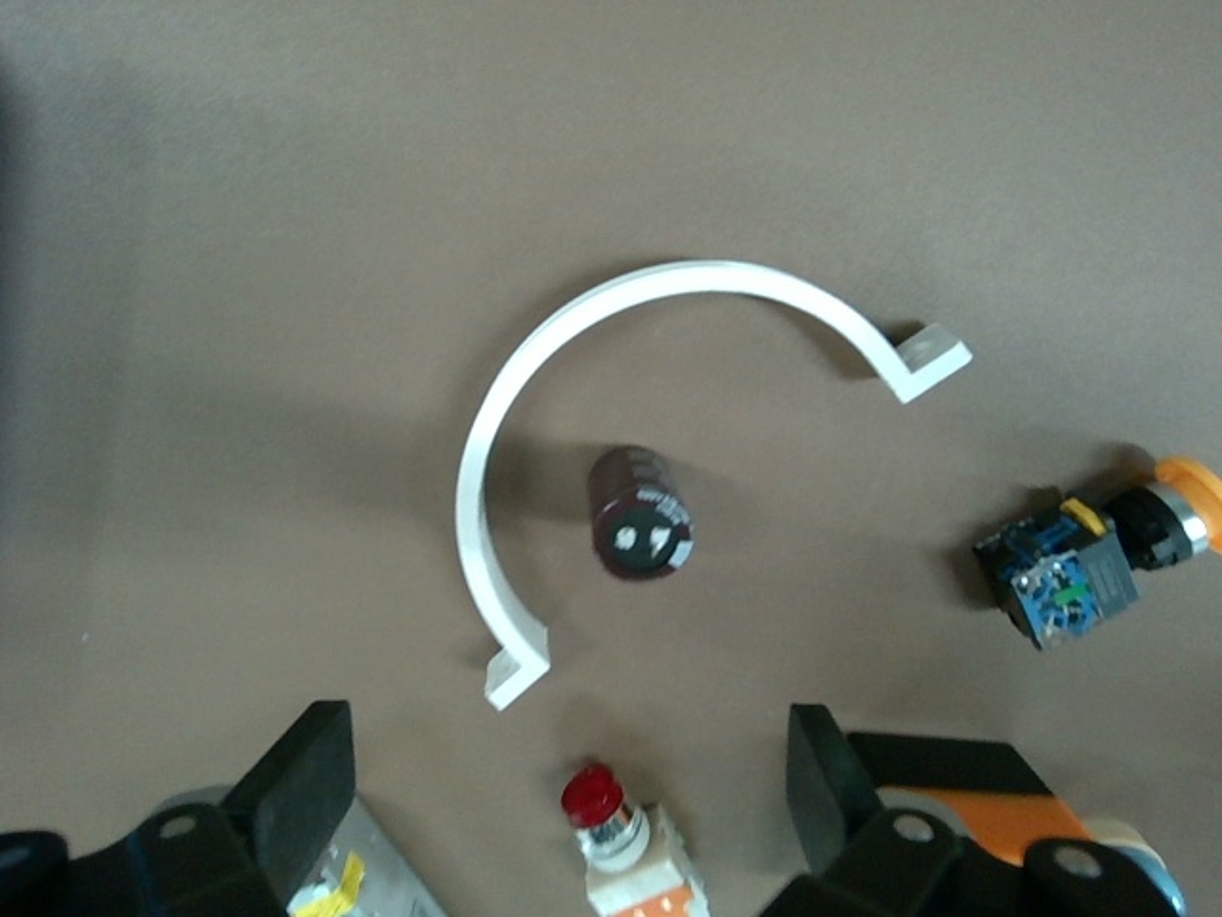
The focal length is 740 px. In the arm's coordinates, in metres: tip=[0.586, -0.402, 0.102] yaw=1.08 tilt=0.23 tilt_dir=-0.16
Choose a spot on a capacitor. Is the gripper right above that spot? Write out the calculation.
Capacitor: at (638, 514)
Spot straight below the gripper: (564, 550)
Gap right in the picture ≈ 0.022 m
Gap up in the picture ≈ 0.031 m
Picture right, in the arm's axes = (cos(yaw), sin(yaw)) = (cos(1.08), sin(1.08)) = (0.471, 0.882)
Picture up, in the arm's axes = (-sin(yaw), cos(yaw)) = (-0.882, 0.471)
Move = gap right × picture right + gap up × picture up = 0.022 × (0.471, 0.882) + 0.031 × (-0.882, 0.471) = (-0.017, 0.034) m
Target = tip + move = (0.586, -0.402) + (-0.017, 0.034) = (0.569, -0.368) m
Distance to move = √((-0.017)² + 0.034²) = 0.038 m
Lined up (within 0.02 m)? 0.038 ≥ 0.02, so no
